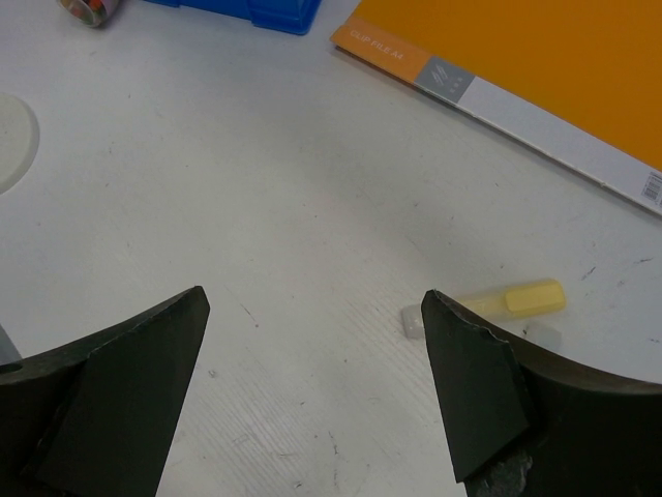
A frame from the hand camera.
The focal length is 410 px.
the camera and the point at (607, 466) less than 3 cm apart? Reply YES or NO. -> NO
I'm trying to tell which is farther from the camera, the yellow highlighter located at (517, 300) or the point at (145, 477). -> the yellow highlighter located at (517, 300)
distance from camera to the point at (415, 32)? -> approx. 35.8 cm
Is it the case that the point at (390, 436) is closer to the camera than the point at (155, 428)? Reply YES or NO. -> NO
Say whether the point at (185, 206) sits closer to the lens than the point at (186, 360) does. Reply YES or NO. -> NO
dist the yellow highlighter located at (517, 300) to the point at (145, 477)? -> approx. 26.0 cm
